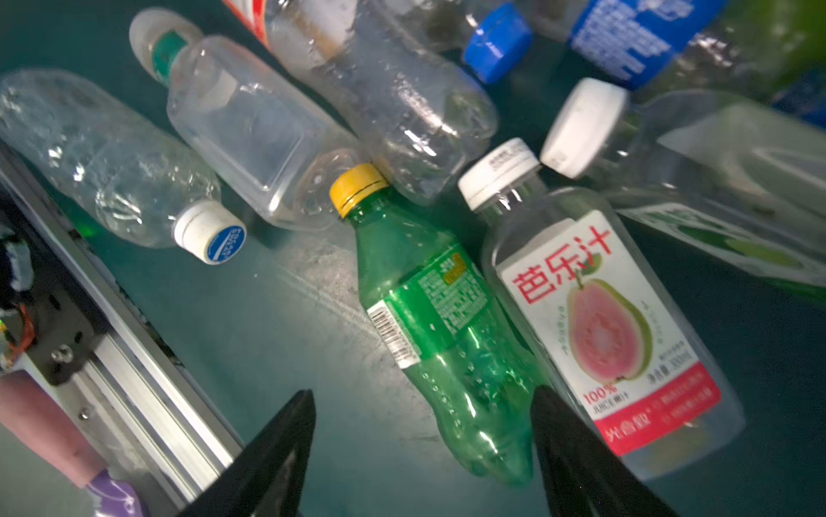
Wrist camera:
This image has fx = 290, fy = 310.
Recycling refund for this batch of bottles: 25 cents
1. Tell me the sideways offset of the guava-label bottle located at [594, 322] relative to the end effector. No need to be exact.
Right by 8 centimeters
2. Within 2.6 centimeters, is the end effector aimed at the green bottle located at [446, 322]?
Yes
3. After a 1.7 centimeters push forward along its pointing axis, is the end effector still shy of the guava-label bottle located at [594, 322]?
Yes
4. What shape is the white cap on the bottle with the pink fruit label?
It is a short, round cylinder.
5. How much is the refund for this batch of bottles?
The refund is 25 cents.
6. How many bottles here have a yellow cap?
Just one
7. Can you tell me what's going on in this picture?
Several plastic drink bottles lie on a dark surface in front of a gripper's two black fingers, with a metal rail at the left.
